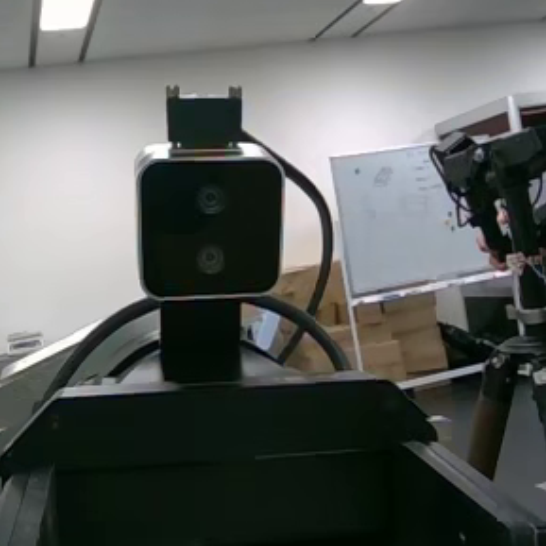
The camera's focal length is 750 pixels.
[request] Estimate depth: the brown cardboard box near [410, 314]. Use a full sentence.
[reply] The camera sees the brown cardboard box near [410, 314] at a depth of 4962 mm.
